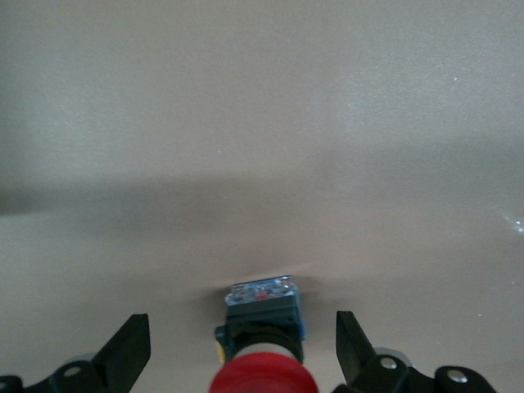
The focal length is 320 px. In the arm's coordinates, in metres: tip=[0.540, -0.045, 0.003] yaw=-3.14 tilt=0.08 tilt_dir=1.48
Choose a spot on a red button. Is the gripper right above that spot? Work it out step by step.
Red button: at (264, 378)
Spot straight below the gripper: (244, 320)
Error right in the image ≈ 0.011 m
Error up in the image ≈ 0.011 m, ignoring height (the point only appears below the landing spot because of the viewpoint)
Image right, in the arm's axes = (cos(yaw), sin(yaw)) = (cos(-3.14), sin(-3.14)) = (-1.000, -0.002)
Image up, in the arm's axes = (-sin(yaw), cos(yaw)) = (0.002, -1.000)
Move = error right × image right + error up × image up = 0.011 × (-1.000, -0.002) + 0.011 × (0.002, -1.000) = (-0.011, -0.011) m
Goal = tip + move = (0.540, -0.045) + (-0.011, -0.011) = (0.529, -0.056) m
Distance to move = √((-0.011)² + (-0.011)²) = 0.016 m
Lined up (within 0.02 m)? 0.016 < 0.02, so yes
